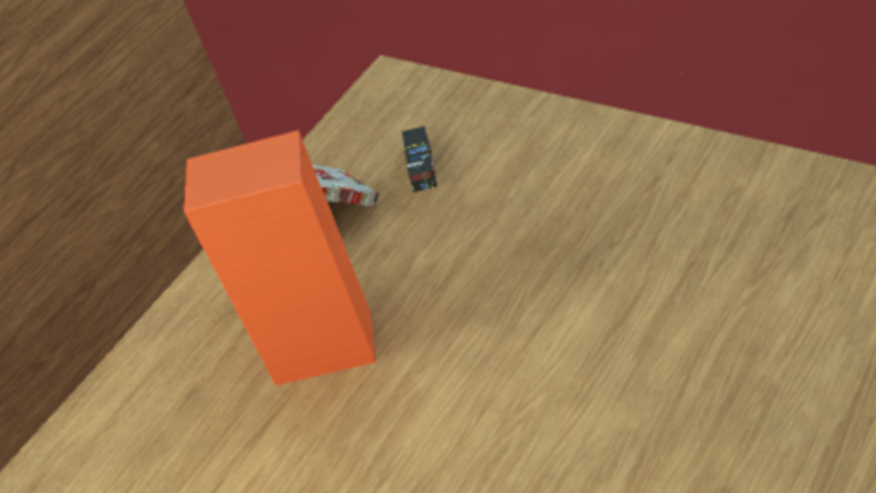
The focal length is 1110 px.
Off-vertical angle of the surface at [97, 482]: 90°
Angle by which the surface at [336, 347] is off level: 90°
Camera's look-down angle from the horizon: 45°
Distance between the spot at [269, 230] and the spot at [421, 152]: 12.4 in
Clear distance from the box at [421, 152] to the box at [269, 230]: 6.3 in
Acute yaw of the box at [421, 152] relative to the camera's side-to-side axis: 83°
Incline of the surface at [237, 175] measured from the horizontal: 0°
